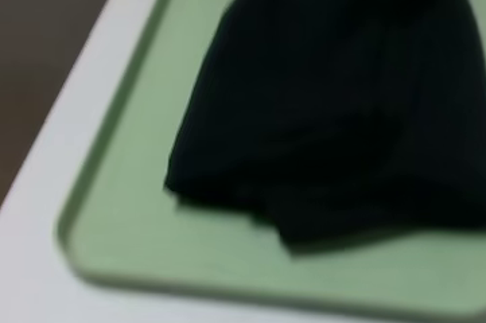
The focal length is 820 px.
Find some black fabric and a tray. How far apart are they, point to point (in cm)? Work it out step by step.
Black fabric: at (339, 117), depth ≈ 45.8 cm
Tray: at (124, 233), depth ≈ 48.1 cm
Gap in the image plane ≈ 14.3 cm
Depth gap = 48.1 - 45.8 = 2.3 cm
Distance = √(gap in the image plane² + depth gap²) = √(14.3² + 2.3²) = 14.5 cm
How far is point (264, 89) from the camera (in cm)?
48.8
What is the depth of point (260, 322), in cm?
44.8
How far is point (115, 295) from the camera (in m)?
0.457
